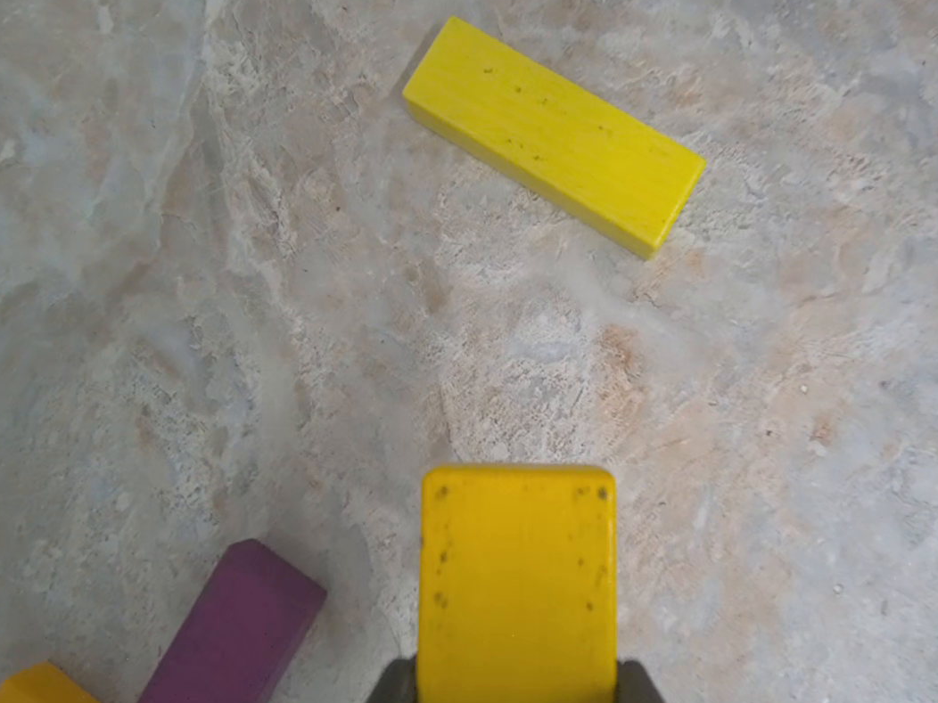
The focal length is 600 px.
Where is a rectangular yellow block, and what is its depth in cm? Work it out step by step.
Pixel: (521, 118)
Opposite edges: (422, 60), (680, 212)
Span in the image = sqrt((680 - 422)^2 + (212 - 60)^2) = 299 px
Physical span ≈ 8.8 cm
Distance from the camera = focal length * physical span / span in the image = 600 * 8.8 / 299 = 17.7 cm
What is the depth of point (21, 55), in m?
0.202
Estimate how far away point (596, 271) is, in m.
0.180
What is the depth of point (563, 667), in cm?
8.3
